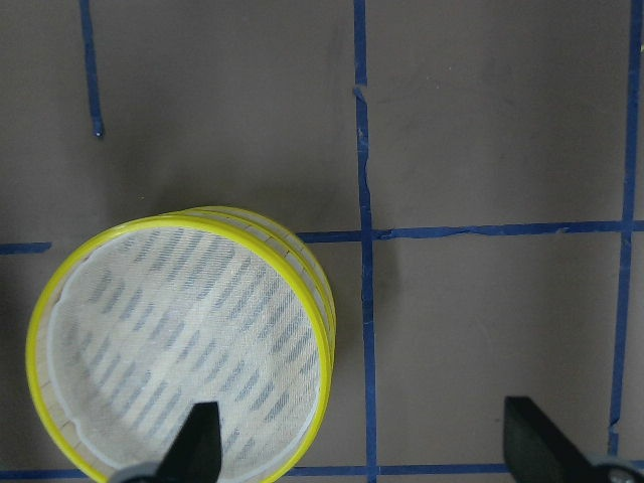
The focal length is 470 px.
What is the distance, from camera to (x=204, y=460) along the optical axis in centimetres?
12.8

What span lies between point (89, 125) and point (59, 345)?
0.198 metres

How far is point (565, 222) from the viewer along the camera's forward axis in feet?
1.392

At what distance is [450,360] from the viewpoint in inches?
17.67

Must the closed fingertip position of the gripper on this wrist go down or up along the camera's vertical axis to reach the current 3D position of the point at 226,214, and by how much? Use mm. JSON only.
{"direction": "up", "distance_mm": 80}

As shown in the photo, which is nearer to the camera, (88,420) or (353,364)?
(88,420)

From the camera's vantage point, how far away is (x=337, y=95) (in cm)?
41.2

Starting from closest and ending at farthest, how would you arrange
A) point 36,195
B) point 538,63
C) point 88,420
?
point 88,420, point 538,63, point 36,195

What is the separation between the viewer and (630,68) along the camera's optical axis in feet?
1.316

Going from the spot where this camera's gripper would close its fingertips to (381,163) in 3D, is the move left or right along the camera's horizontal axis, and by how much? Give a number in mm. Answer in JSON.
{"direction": "right", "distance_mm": 41}

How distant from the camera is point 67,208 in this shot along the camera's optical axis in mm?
438

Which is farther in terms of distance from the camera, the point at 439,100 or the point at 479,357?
the point at 479,357

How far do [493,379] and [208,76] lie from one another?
0.387 metres

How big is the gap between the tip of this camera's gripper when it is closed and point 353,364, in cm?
29.9

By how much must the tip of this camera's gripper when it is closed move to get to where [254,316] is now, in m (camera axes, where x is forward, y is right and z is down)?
(0.198, -0.065, -0.002)

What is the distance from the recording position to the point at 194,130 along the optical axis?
0.422m

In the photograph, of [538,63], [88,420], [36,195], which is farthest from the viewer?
[36,195]

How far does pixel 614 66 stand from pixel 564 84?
0.044 metres

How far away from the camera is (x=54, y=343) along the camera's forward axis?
352mm

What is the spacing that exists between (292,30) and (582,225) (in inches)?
12.29

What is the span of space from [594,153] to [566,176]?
31 millimetres

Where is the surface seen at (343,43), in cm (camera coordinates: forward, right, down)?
(40.5, 1.8, -17.3)

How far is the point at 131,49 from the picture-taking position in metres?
0.412

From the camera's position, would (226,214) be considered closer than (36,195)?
Yes

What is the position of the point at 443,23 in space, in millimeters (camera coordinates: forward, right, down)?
(400, 103, -188)

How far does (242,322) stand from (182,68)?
23.0 centimetres

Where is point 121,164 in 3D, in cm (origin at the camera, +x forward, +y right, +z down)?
(42.9, -18.5, -7.2)
